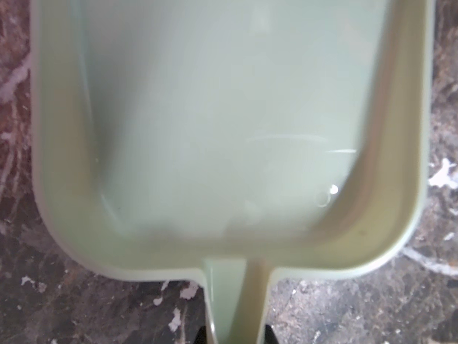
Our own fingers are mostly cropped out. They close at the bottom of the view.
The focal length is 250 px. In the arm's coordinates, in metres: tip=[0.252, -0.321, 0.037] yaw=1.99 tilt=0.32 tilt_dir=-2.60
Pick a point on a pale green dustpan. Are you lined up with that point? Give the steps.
Pale green dustpan: pixel (231, 109)
Where the gripper would land: (233, 340)
Error right in the picture: about -0.001 m
Error up in the picture: about 0.081 m
Picture right, in the arm's axes = (cos(yaw), sin(yaw)) = (cos(1.99), sin(1.99)) = (-0.407, 0.913)
Picture up, in the arm's axes = (-sin(yaw), cos(yaw)) = (-0.913, -0.407)
Move = error right * picture right + error up * picture up = -0.001 * (-0.407, 0.913) + 0.081 * (-0.913, -0.407) = (-0.074, -0.034) m
Goal = tip + move = (0.252, -0.321) + (-0.074, -0.034) = (0.178, -0.355) m
Length of the move = sqrt((-0.074)^2 + (-0.034)^2) = 0.081 m
Lined up (within 0.02 m)? 0.081 >= 0.02, so no
